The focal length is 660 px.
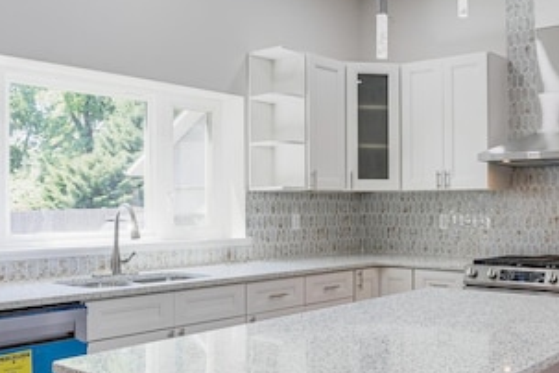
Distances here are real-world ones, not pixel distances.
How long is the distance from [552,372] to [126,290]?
5.83 feet

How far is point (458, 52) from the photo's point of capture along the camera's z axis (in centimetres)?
457

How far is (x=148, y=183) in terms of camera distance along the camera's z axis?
13.2 feet

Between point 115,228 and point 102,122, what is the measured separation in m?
0.63

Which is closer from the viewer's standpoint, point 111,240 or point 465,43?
point 111,240

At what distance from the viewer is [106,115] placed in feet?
12.7

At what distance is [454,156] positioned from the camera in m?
4.22

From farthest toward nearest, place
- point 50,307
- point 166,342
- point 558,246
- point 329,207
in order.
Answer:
point 329,207 > point 558,246 > point 50,307 > point 166,342

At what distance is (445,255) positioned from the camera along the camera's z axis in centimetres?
459

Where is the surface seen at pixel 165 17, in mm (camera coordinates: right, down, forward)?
(-609, -924, 3832)

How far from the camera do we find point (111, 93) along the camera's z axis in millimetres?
3859

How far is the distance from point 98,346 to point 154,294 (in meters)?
0.33

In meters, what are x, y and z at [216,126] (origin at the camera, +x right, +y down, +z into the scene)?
(-0.38, -0.38, 4.38)

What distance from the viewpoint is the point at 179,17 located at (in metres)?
3.91

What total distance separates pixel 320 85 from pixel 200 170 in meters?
0.93

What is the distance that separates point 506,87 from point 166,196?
2284 mm

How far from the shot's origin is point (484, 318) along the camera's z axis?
77.0 inches

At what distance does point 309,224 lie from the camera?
4750mm

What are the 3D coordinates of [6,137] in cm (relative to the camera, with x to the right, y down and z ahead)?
(-128, -23, 342)

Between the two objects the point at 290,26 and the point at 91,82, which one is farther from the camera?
the point at 290,26

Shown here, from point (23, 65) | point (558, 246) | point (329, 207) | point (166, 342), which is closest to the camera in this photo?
point (166, 342)

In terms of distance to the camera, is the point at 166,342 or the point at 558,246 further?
the point at 558,246

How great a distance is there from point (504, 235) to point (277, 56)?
192cm
